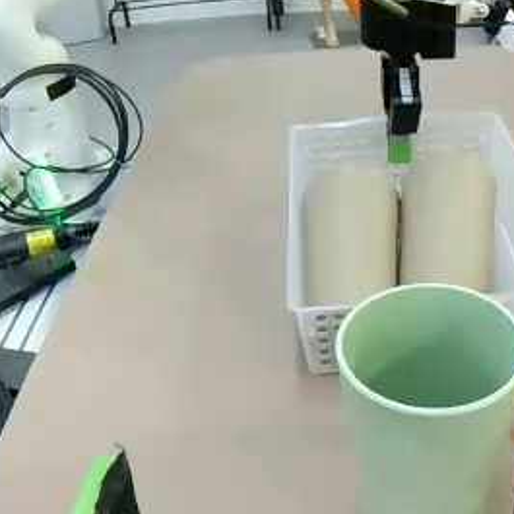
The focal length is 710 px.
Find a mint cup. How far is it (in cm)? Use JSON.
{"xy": [429, 353], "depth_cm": 35.7}
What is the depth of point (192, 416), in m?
0.497
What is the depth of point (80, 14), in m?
3.938
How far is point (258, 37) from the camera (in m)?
3.785
